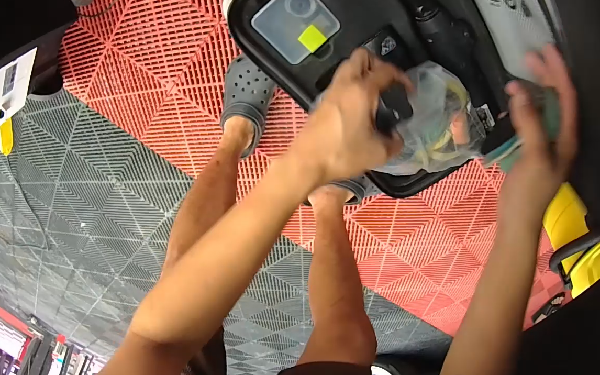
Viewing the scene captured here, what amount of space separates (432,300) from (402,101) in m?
1.253

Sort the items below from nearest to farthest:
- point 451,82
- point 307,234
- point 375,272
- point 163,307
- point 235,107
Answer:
point 163,307 < point 451,82 < point 235,107 < point 307,234 < point 375,272

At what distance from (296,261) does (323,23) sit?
88.8 cm

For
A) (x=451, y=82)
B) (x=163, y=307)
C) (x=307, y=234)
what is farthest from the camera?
(x=307, y=234)

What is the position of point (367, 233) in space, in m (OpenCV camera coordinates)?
(0.213, 0.144, 0.991)

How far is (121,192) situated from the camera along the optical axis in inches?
36.64

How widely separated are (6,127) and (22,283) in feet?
6.401

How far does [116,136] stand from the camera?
0.788 metres

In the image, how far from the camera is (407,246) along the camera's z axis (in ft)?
3.370

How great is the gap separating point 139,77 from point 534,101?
76.6 cm

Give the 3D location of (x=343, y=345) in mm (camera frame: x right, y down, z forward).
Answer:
(75, 251, 468)

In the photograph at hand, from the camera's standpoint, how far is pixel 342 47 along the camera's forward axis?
0.354 m

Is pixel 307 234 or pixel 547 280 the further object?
pixel 547 280

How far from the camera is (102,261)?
125.7 centimetres

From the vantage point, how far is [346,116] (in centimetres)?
26.4

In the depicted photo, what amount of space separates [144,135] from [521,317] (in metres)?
0.876

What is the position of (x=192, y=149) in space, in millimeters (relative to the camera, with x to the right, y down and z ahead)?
(-281, -99, 807)

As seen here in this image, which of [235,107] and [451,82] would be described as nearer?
[451,82]

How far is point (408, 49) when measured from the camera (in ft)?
1.145

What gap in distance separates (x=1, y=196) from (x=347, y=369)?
162.8cm

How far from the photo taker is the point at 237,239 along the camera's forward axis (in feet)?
0.828

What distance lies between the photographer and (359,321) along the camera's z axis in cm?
50.1
